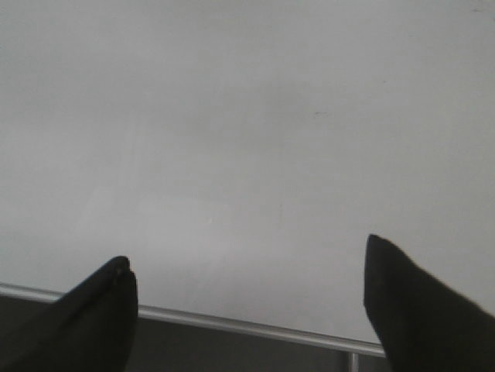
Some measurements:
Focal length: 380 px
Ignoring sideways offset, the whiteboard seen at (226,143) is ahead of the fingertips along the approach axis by 8.6 inches.
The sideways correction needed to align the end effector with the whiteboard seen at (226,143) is 0.8 inches to the left.
